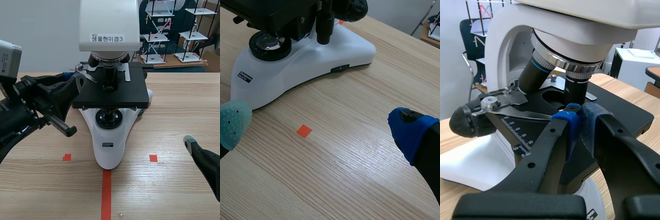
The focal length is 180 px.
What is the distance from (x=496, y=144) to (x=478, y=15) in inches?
39.43

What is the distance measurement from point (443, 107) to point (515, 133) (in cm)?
131.4

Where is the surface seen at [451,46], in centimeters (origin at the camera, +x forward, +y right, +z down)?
(114.2, -59.4, -38.7)

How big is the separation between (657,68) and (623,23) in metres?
0.988

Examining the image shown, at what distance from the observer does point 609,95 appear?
0.730 feet

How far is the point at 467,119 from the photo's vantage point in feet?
0.804

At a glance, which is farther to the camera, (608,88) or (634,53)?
(634,53)

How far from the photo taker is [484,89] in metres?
1.159

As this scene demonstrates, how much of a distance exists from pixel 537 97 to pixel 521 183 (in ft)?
0.486

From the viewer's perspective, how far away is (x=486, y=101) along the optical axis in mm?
182

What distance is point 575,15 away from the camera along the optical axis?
100 mm

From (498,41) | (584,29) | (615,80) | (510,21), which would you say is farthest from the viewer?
(615,80)

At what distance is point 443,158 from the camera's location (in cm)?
30.4

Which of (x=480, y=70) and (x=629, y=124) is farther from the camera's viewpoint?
(x=480, y=70)

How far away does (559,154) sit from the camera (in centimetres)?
9.6

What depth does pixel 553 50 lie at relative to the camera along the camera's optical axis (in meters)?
0.140

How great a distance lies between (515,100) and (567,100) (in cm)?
5.7

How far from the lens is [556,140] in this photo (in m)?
0.089

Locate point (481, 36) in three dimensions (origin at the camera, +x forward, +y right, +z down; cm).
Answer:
(110.4, -40.3, -43.3)

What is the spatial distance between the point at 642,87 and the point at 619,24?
1838 mm

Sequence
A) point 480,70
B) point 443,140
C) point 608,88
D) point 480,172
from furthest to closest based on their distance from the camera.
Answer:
point 480,70 → point 608,88 → point 443,140 → point 480,172

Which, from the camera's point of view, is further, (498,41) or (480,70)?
(480,70)

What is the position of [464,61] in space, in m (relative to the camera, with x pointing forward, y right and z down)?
(1.235, -0.562, -0.318)
